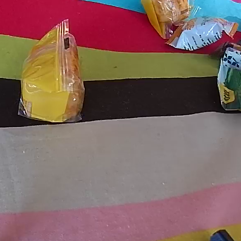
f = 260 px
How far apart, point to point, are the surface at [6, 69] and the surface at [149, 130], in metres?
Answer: 0.118 metres
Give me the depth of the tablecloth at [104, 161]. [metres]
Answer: It's 0.141 metres away.
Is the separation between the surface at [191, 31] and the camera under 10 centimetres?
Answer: no
